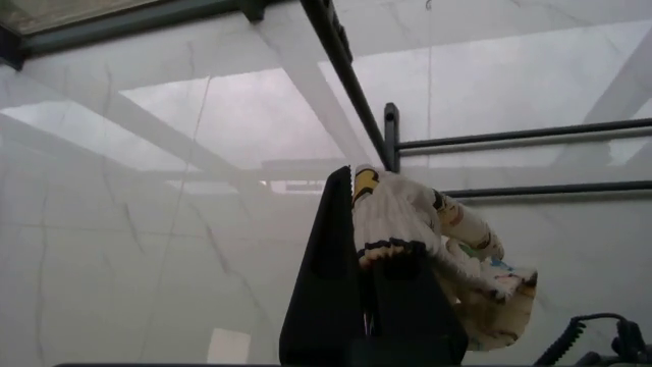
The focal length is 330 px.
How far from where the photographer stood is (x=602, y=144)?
0.728m

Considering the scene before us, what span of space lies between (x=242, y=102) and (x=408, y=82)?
1.767 feet

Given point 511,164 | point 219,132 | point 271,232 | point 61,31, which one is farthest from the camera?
point 61,31

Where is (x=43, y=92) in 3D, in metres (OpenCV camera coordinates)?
(-1.325, -0.446, 1.552)

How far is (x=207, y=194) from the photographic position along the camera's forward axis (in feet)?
3.389

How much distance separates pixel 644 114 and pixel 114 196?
153.5 cm

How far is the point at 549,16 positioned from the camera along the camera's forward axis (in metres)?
0.857

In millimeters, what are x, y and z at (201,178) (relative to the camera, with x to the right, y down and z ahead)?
(-391, -23, 1062)

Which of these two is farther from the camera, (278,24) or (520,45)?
(278,24)

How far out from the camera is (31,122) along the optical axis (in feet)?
4.944

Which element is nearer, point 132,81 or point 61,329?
point 61,329

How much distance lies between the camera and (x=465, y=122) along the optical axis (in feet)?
2.778

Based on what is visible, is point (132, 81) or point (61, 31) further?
point (61, 31)

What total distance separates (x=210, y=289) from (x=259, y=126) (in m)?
0.506

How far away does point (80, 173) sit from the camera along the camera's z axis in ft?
4.190

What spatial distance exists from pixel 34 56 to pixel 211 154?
1.373 meters

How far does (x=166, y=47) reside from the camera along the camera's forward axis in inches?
52.51

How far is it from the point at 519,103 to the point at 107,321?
1293 millimetres

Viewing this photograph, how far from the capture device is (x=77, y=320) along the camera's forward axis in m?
1.008

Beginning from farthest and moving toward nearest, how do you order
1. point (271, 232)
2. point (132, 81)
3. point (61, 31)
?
point (61, 31) > point (132, 81) > point (271, 232)

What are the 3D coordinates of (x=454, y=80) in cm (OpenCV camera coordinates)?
(35.8, -28.8, 89.1)

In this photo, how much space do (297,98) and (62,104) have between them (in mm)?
1177

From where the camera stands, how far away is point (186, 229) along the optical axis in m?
1.008
